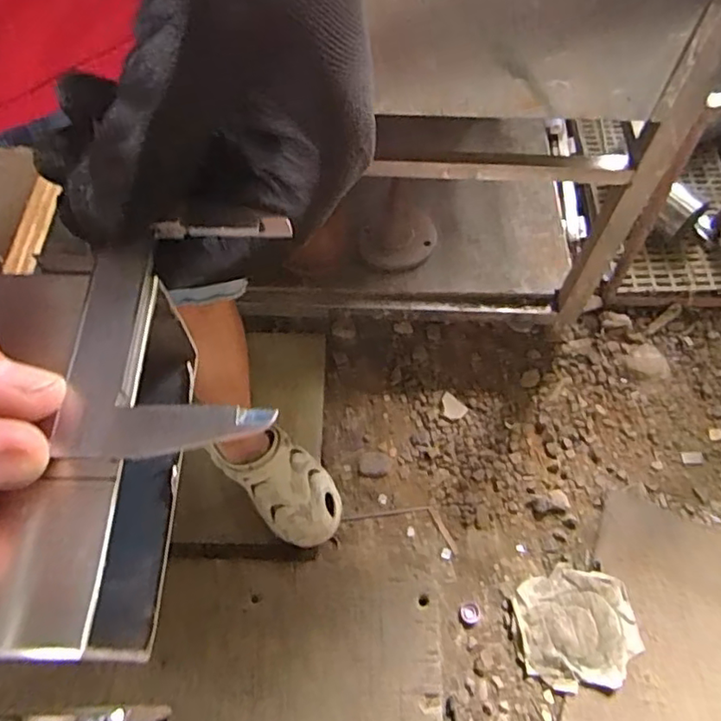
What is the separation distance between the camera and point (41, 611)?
0.422ft

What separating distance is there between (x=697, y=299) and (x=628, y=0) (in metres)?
0.74

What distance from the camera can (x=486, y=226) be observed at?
1.14 m

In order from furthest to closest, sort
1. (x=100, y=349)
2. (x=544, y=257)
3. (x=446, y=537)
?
(x=544, y=257)
(x=446, y=537)
(x=100, y=349)

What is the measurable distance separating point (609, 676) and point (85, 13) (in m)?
1.00

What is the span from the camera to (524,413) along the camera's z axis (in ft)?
3.60

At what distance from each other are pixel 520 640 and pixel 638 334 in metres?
0.61

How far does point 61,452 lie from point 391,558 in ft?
2.86

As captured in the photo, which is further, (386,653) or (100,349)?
(386,653)

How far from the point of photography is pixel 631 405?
110.4cm

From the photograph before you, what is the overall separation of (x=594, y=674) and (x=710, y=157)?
42.88 inches

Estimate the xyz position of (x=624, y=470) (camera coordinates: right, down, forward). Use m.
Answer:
(0.463, 0.193, 1.044)

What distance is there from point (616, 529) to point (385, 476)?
39.4cm

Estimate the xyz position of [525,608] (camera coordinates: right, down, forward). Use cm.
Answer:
(25.7, 38.7, 92.9)

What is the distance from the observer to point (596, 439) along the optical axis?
1.07 meters

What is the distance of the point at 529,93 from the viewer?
0.67 m

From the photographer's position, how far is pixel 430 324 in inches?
45.85

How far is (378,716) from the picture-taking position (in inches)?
32.29

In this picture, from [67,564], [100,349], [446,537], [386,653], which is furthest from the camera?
[446,537]

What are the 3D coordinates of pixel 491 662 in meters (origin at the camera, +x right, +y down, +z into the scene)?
(0.198, 0.456, 0.897)

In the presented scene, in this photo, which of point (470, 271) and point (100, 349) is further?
point (470, 271)

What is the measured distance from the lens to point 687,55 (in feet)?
2.05
